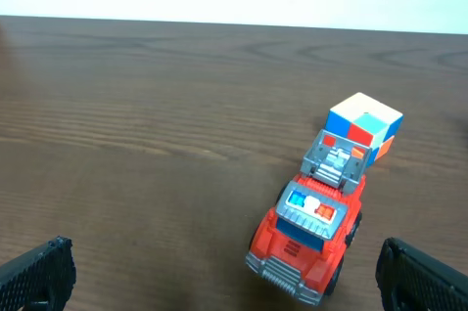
How far does the TCP still need to travel forward to reach the level of the multicoloured cube?

20.3 cm

Compute the lateral displacement of the multicoloured cube from the center of the fingertips.

13.2 cm to the right

